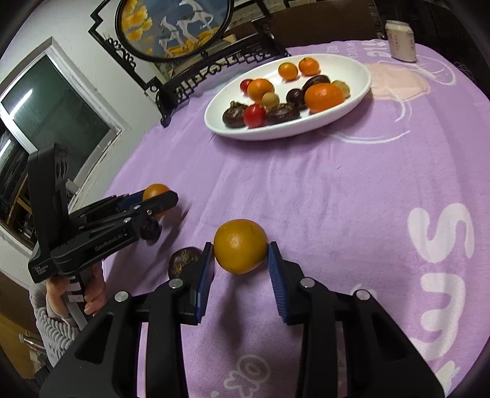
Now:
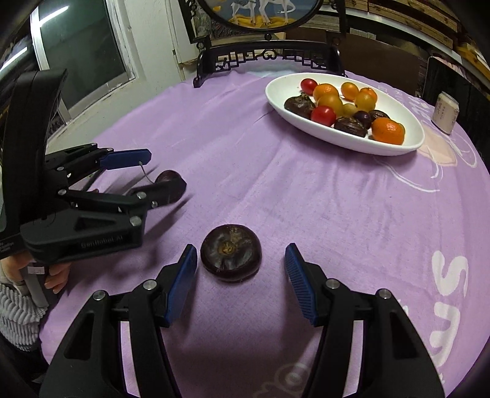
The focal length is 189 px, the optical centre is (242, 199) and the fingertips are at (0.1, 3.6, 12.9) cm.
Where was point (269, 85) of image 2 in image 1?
[210, 106]
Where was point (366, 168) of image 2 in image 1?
[308, 148]
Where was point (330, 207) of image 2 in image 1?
[268, 205]
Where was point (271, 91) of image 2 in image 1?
[209, 113]
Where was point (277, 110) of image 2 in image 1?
[212, 130]
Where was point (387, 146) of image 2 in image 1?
[323, 114]
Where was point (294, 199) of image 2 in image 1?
[236, 209]
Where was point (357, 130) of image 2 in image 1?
[285, 115]
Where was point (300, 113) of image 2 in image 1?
[235, 122]
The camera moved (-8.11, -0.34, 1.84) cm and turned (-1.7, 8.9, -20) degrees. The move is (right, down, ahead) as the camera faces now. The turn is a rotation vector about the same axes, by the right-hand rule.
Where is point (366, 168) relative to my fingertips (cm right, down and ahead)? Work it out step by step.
In image 1: (308, 148)
Lens distortion: too large to triangulate
Depth ≈ 17.4 cm
Right of the camera ≈ 13.7 cm
Down from the camera ≈ -3.4 cm
From the fingertips = (right, down, depth) − fingertips = (13.7, -3.4, 17.4) − (0.1, 3.6, 12.9) = (13.6, -7.0, 4.5) cm
Between the fingers? no
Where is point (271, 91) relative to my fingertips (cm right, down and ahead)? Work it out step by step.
In image 1: (209, 113)
Lens distortion: large, but it has little effect on this depth
With the camera's turn undone = (209, 113) rotated by (1.7, -8.9, 20) degrees = (212, 92)
Shift in x = 212 − 271 = -59 px
Pixels from centre = 212 − 242 = -30 px
Depth = (focal length × move right − pixels from centre × move ahead) / shift = (189 × (-8.11) − (-30) × 1.84) / (-59) = (-1532.79 − (-55.2)) / (-59) = -1477.59 / (-59) = 25.0 cm
Right of the camera ≈ 4.3 cm
Down from the camera ≈ -16.4 cm
From the fingertips = (right, down, depth) − fingertips = (4.3, -16.4, 25.0) − (0.1, 3.6, 12.9) = (4.2, -20.0, 12.1) cm
Between the fingers? no
